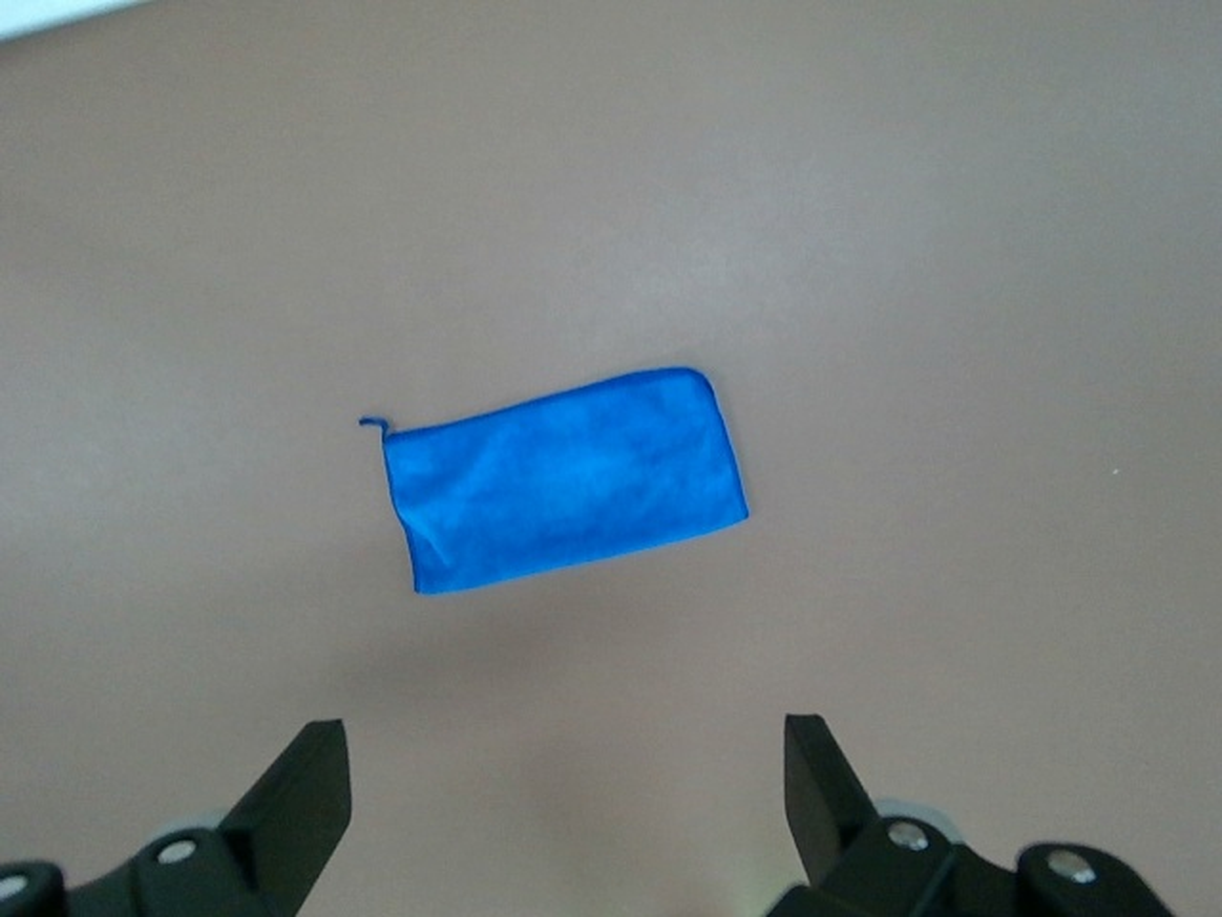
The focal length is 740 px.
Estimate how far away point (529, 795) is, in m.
0.67
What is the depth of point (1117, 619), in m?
0.64
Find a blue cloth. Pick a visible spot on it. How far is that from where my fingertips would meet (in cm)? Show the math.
Where the fingertips would meet: at (567, 730), depth ≈ 16.4 cm
Blue cloth: at (617, 467), depth ≈ 63.7 cm
Forward = object depth - fingertip depth = 63.7 - 16.4 = 47.3 cm
Right of the fingertips ≈ 1.2 cm
Down from the fingertips ≈ -5.5 cm
Straight-line distance = sqrt(forward^2 + right^2 + down^2) = sqrt(47.3^2 + 1.2^2 + (-5.5)^2) = 47.6 cm
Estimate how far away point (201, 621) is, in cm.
66.0
